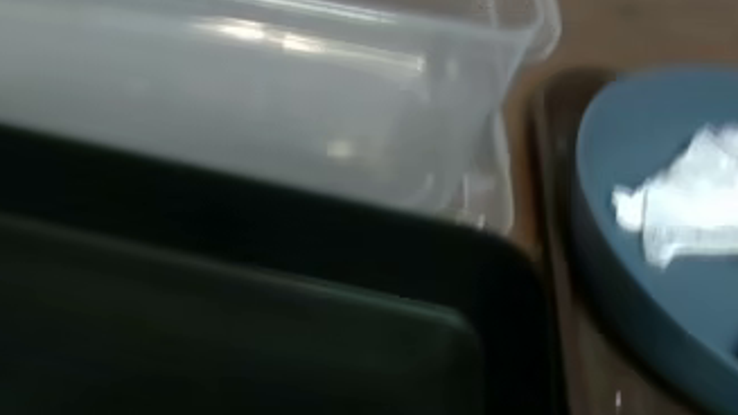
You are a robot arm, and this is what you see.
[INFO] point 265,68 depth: 26.7 cm
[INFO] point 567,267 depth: 31.2 cm
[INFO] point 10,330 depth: 24.2 cm
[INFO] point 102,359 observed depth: 24.1 cm
